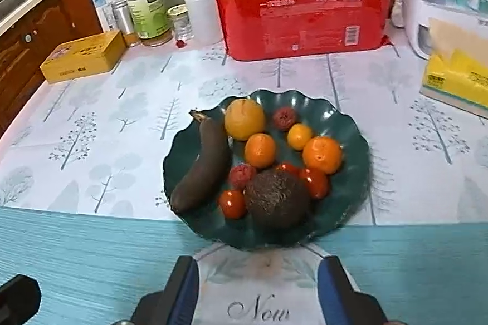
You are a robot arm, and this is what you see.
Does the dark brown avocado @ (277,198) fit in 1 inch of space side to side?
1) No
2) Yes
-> 1)
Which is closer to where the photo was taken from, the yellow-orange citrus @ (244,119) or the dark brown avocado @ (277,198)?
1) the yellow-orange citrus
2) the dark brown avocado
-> 2)
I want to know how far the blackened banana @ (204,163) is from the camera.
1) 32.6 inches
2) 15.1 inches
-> 2)
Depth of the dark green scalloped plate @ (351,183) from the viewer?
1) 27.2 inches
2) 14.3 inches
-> 2)
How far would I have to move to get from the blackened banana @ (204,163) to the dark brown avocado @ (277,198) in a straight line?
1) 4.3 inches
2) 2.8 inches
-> 1)
